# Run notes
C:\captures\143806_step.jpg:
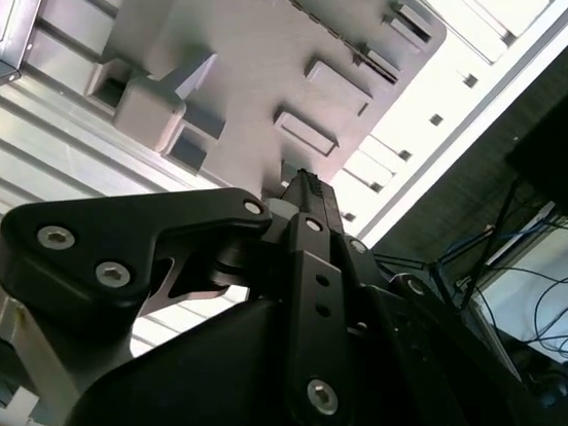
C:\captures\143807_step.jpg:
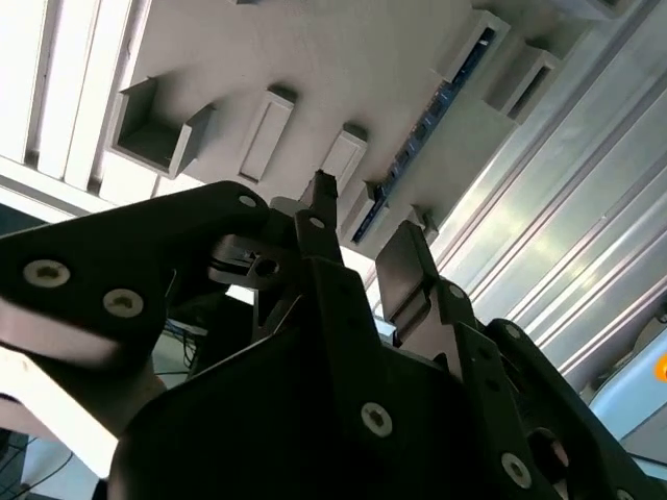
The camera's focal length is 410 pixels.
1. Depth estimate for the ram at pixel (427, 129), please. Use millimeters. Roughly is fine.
225
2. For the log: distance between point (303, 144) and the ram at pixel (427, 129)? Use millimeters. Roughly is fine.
73
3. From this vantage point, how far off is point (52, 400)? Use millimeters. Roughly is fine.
64
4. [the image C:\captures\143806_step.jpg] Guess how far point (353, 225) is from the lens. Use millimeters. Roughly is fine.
411
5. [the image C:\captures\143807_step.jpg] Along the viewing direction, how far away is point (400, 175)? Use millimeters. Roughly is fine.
239
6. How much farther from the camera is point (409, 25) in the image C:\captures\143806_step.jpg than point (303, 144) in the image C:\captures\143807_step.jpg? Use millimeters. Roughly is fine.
47
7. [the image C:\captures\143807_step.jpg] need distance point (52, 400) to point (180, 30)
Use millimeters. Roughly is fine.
211
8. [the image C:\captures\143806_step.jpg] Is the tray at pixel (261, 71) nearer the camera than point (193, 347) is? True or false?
False.
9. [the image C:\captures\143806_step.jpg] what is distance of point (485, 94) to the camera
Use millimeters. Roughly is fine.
343
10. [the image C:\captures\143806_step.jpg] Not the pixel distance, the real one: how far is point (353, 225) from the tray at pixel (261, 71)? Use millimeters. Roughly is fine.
174
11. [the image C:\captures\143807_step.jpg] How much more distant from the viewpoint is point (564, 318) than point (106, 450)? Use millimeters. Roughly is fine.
263
